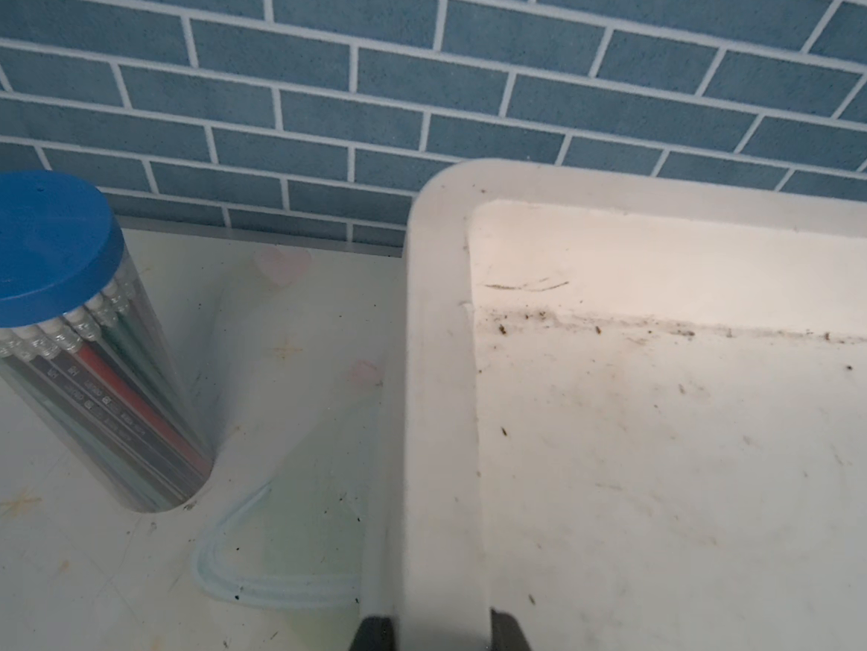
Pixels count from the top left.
Please say whether the blue lid lies to the right of the robot's hand. Yes or no? Answer: no
How far must I push the gripper forward so the fingertips line up with the blue lid? Roughly is fine. Don't use digits. Answer: twelve centimetres
For alignment with the blue lid, how much vertical motion in the tool frame does the gripper need? Roughly is fine. Don't use digits. Answer: up three centimetres
